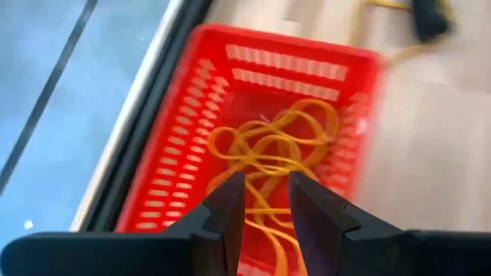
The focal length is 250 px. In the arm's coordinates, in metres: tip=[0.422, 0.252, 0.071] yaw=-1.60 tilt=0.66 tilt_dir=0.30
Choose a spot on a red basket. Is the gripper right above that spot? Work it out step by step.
Red basket: at (249, 71)
Where the gripper would land: (285, 193)
Gap right in the image ≈ -0.021 m
Gap up in the image ≈ 0.085 m
Image right, in the arm's axes = (cos(yaw), sin(yaw)) = (cos(-1.60), sin(-1.60)) = (-0.029, -1.000)
Image up, in the arm's axes = (-sin(yaw), cos(yaw)) = (1.000, -0.029)
Move = gap right · image right + gap up · image up = -0.021 · (-0.029, -1.000) + 0.085 · (1.000, -0.029) = (0.086, 0.019) m
Target = tip + move = (0.422, 0.252) + (0.086, 0.019) = (0.508, 0.271) m
Distance to move = √(0.086² + 0.019²) = 0.088 m
Lined up (within 0.02 m)? 0.088 ≥ 0.02, so no
